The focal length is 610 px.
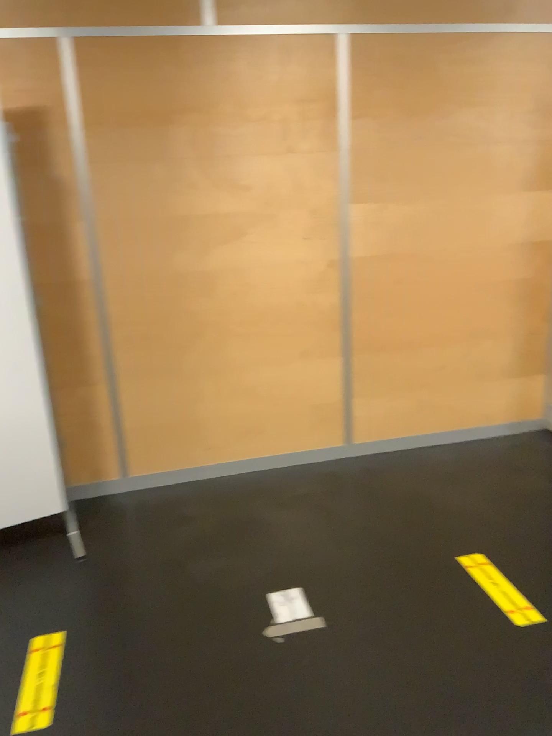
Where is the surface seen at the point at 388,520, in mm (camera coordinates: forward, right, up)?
(2686, 497, -703)

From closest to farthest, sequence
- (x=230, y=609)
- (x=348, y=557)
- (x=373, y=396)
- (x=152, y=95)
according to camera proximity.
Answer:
1. (x=230, y=609)
2. (x=348, y=557)
3. (x=152, y=95)
4. (x=373, y=396)

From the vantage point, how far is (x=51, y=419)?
8.48ft

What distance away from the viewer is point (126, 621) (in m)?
2.14

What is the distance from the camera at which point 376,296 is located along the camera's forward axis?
10.2 ft

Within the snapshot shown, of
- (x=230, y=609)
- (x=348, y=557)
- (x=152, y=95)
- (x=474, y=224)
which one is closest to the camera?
(x=230, y=609)

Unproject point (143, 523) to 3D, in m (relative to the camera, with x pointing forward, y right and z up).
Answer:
(2.76, -0.59, -0.73)

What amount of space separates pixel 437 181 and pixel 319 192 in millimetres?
597

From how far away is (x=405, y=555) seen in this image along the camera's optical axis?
2.43m

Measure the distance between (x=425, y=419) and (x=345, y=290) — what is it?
0.88m

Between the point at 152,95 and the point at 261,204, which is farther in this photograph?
the point at 261,204

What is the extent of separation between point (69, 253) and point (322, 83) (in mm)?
1348

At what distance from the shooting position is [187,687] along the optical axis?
185 cm

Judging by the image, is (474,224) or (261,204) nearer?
(261,204)

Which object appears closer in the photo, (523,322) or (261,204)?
(261,204)

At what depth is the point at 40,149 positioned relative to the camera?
2510mm

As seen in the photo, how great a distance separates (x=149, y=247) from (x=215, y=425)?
3.08 feet

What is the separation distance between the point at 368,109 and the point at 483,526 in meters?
1.93

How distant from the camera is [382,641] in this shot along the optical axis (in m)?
1.99

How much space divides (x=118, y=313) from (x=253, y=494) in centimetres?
108

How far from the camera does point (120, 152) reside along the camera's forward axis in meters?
2.65

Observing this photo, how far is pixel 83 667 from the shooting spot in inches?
77.0

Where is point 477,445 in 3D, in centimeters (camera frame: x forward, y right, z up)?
(333, 110, -47)
